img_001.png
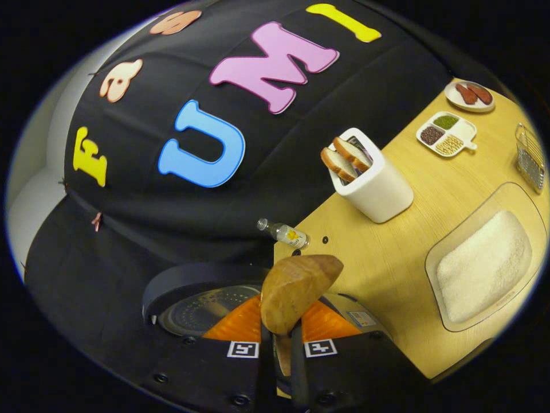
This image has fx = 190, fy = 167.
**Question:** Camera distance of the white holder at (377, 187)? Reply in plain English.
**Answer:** 12 inches or so.

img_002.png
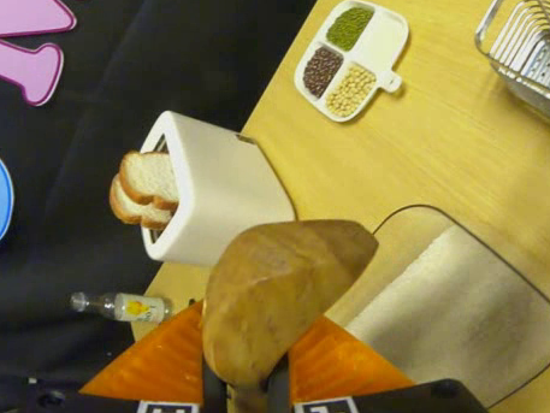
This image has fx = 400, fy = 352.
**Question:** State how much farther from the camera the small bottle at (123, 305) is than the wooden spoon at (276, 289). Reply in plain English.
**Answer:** About 22 inches further away.

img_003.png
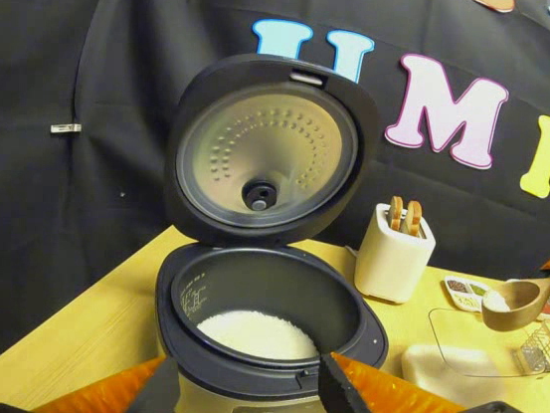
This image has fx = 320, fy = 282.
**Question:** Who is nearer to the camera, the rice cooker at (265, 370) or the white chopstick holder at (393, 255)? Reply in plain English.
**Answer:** The rice cooker sits closer.

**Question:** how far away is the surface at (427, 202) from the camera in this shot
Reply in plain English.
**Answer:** Approximately 33 inches.

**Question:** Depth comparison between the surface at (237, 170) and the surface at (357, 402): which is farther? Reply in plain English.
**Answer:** the surface at (237, 170)

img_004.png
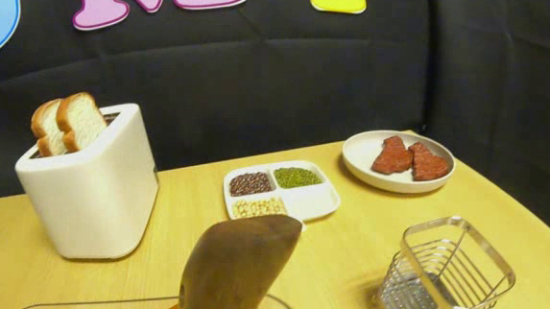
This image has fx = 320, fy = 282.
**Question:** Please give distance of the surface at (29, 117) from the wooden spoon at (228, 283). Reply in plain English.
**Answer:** ~25 inches

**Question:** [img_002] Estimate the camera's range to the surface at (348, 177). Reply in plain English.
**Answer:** Around 18 inches.

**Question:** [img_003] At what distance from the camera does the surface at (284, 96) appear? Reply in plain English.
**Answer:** Approximately 12 inches.

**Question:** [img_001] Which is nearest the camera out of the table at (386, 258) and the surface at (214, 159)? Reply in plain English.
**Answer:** Looks like the table at (386, 258).

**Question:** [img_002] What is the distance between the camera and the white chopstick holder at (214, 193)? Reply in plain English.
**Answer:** 16 inches from the camera.

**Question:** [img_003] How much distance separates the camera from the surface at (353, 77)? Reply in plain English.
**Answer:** Approximately 31 inches.

